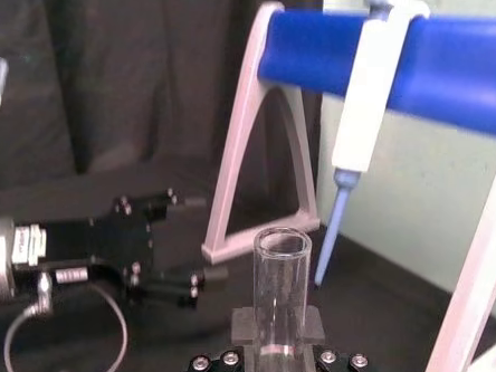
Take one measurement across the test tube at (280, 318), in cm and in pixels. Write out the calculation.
Real span ≈ 1.6 cm
Edge pixels: (255, 318), (304, 318)
Span in the image = 304 − 255 = 49 px
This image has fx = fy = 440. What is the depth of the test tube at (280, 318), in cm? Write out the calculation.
Depth = focal length × real span ÷ span in the image = 440 × 1.6 ÷ 49 = 14.4 cm
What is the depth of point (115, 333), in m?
0.396
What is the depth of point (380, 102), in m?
0.307
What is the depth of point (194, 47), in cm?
75.3
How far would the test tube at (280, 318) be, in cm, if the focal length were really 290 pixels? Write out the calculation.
Depth = focal length × real span ÷ span in the image = 290 × 1.6 ÷ 49 = 9.5 cm
